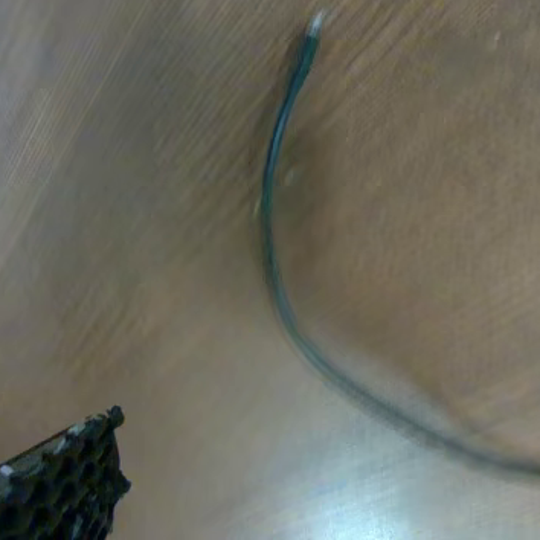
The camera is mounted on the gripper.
Gripper needs to go left or right to reach the blurred charger at <278, 281>?
Confirmed: left.
How far forward, along the gripper's axis, is the blurred charger at <278, 281> from the tips of the jaws?
Something like 16.6 cm.
